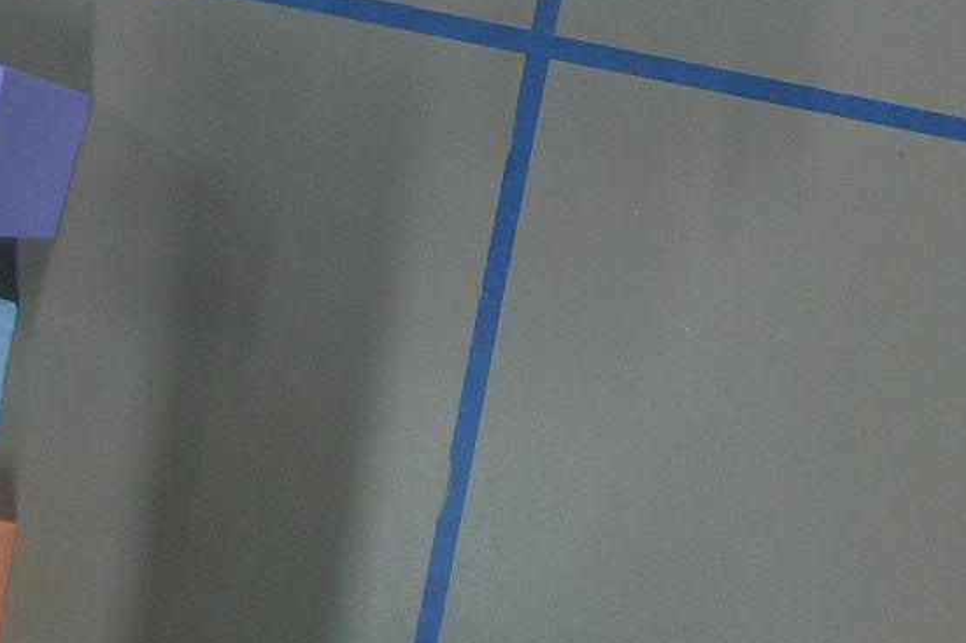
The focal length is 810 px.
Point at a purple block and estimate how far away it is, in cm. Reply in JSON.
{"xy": [37, 118], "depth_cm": 30.0}
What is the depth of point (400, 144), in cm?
34.3
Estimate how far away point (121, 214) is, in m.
0.336
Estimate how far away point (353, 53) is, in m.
0.341
